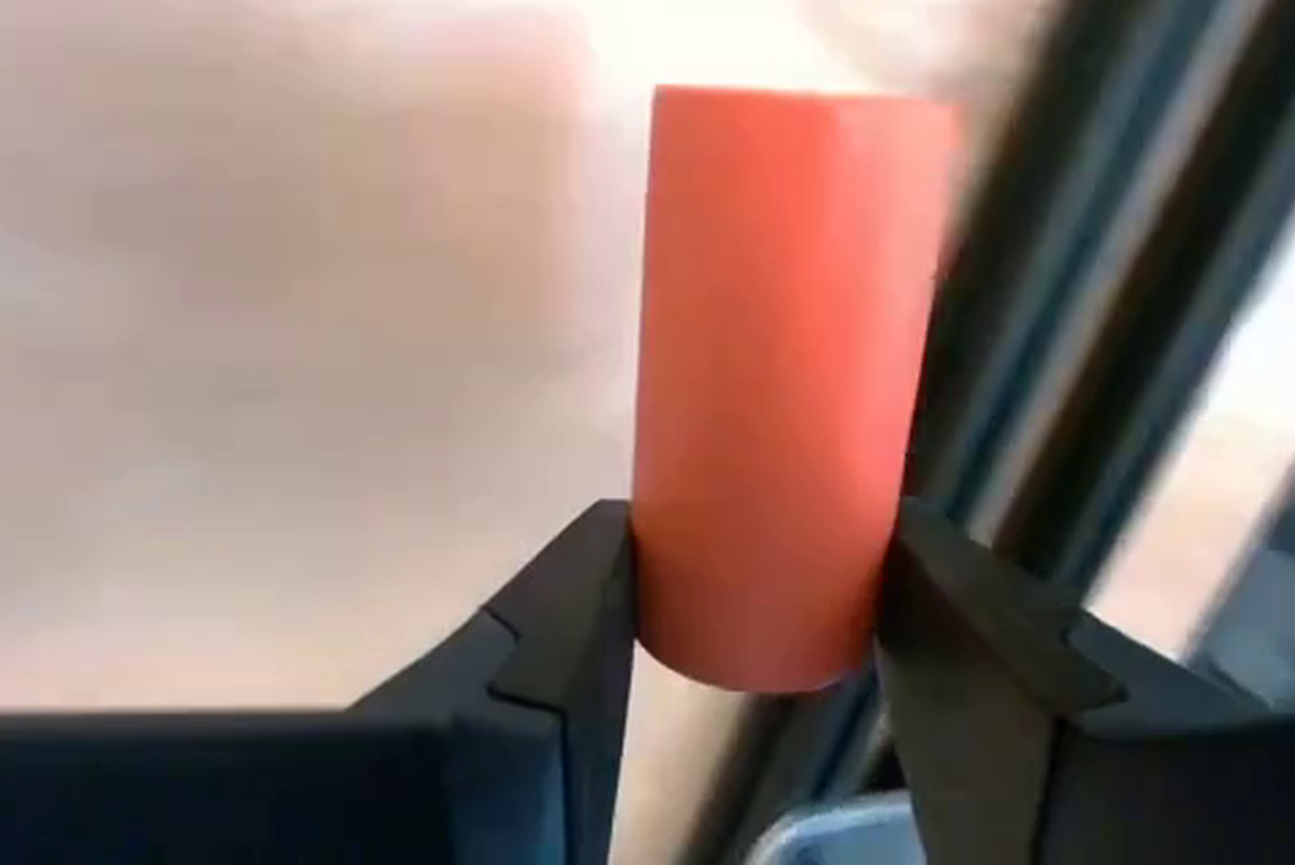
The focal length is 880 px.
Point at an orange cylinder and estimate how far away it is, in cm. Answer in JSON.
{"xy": [795, 177], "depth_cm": 7.5}
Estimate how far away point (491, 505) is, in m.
0.152
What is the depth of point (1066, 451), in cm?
20.4
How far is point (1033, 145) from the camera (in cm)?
17.2
